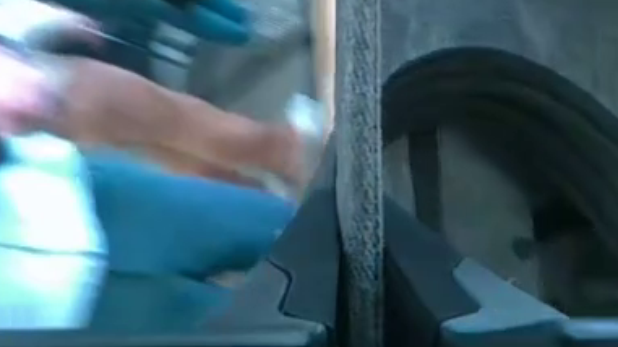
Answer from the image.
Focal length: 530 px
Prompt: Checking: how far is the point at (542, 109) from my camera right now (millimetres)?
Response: 167

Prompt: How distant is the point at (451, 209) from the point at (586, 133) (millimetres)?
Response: 49

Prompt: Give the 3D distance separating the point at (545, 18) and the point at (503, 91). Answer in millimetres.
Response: 34

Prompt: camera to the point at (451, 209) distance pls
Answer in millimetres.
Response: 175

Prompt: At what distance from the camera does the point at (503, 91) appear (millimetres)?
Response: 166

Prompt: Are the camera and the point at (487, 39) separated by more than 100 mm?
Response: Yes

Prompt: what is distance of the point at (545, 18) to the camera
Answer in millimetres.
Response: 176

